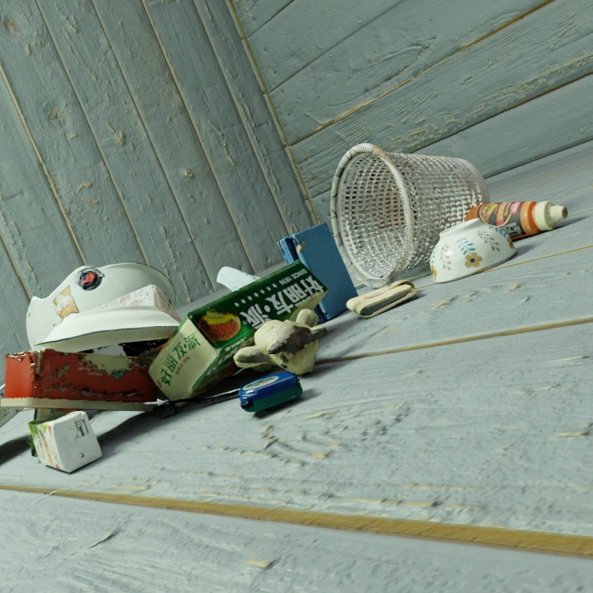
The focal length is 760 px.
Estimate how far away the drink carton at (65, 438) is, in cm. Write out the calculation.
Edge pixels: (33, 455), (97, 439)
True size ~ 7.2 cm
Size in the image = sqrt((97 - 33)**2 + (455 - 439)**2) = 66 px
Distance = focal length * true size / size in the image = 760 * 7.2 / 66 = 82.9 cm
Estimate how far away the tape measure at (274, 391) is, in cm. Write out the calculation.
Edge pixels: (240, 402), (299, 380)
True size ~ 5.7 cm
Size in the image = sqrt((299 - 240)**2 + (402 - 380)**2) = 63 px
Distance = focal length * true size / size in the image = 760 * 5.7 / 63 = 68.8 cm
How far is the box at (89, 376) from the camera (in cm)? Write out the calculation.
Edge pixels: (4, 382), (156, 385)
True size ~ 17.6 cm
Size in the image = sqrt((156 - 4)**2 + (385 - 382)**2) = 152 px
Distance = focal length * true size / size in the image = 760 * 17.6 / 152 = 88.0 cm
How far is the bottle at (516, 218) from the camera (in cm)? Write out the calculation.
Edge pixels: (464, 219), (567, 215)
True size ~ 15.1 cm
Size in the image = sqrt((567 - 464)**2 + (219 - 215)**2) = 103 px
Distance = focal length * true size / size in the image = 760 * 15.1 / 103 = 111.4 cm
